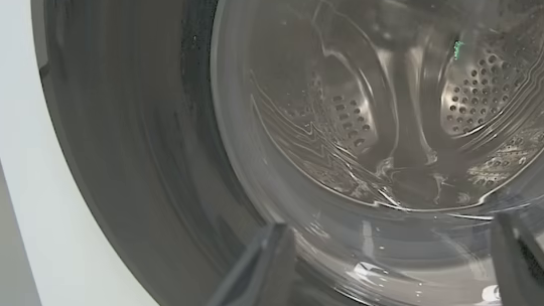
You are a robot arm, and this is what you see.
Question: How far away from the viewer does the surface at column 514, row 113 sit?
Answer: Close to 339 mm.

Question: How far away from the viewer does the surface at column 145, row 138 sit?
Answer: Close to 326 mm.

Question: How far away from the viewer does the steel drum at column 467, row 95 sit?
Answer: Close to 340 mm.

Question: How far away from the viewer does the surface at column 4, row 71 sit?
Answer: Close to 330 mm.

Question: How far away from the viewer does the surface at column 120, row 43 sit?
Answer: Close to 297 mm.

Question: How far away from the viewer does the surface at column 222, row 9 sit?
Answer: Close to 303 mm.

